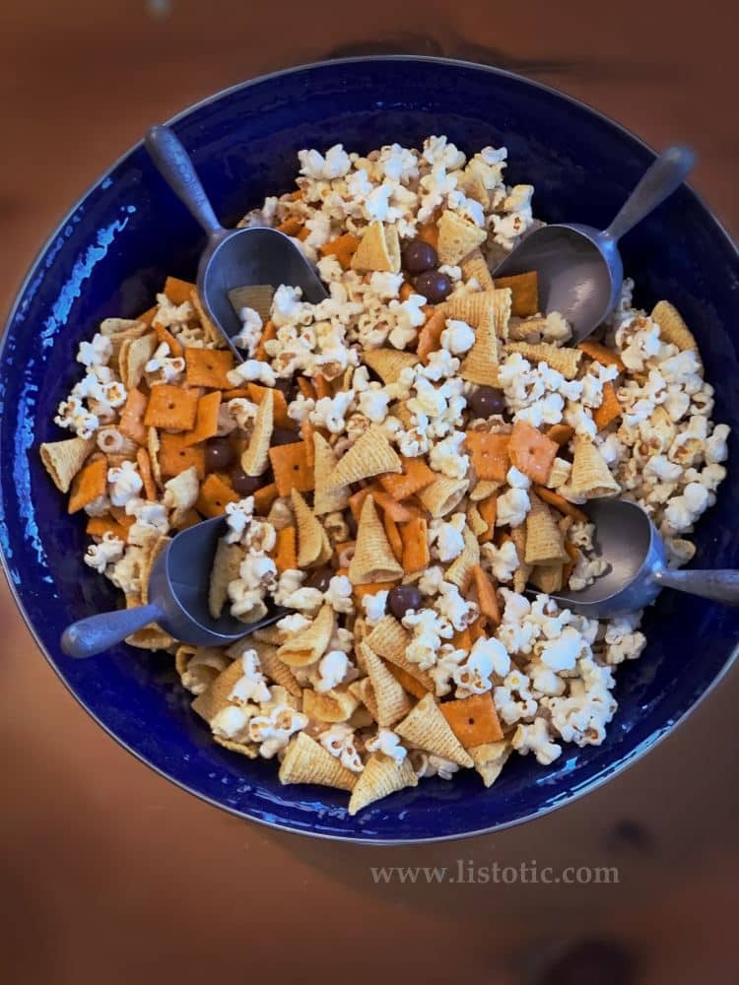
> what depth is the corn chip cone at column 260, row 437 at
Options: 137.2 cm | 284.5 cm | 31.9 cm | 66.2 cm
66.2 cm
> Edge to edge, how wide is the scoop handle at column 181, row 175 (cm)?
1.5 cm.
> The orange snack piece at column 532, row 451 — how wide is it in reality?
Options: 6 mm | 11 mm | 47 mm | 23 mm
23 mm
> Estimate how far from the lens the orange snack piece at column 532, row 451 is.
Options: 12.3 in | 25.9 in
25.9 in
